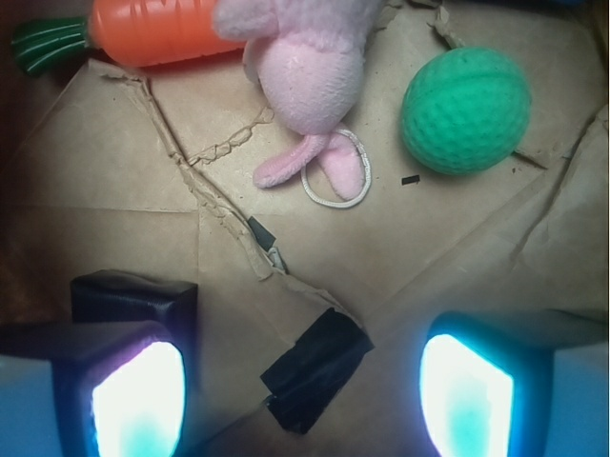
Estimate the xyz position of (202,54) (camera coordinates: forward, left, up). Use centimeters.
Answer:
(11.4, 3.2, 6.6)

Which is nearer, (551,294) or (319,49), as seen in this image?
(319,49)

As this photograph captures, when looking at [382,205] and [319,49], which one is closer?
[319,49]

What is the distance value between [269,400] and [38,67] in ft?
0.540

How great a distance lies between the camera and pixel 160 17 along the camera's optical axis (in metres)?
0.100

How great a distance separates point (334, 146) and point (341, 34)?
0.132 feet

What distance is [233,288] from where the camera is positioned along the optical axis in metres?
0.134

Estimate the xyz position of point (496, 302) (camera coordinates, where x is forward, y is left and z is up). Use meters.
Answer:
(0.129, -0.087, -0.029)

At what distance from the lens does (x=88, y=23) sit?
0.103 metres

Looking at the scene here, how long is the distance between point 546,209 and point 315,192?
0.096 meters

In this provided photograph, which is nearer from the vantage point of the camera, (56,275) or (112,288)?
(112,288)

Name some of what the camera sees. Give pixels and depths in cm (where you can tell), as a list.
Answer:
- black box (133, 297): 11.3 cm
- orange carrot (152, 34): 10.2 cm
- white ring (337, 177)
- pink plush toy (305, 68): 9.0 cm
- green ball (465, 110): 8.8 cm

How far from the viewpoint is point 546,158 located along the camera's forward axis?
120mm

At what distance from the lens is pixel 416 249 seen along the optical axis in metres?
0.130

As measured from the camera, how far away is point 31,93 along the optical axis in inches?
4.86

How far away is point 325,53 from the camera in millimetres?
89

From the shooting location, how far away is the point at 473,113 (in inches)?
3.45

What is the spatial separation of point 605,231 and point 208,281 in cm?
16.5
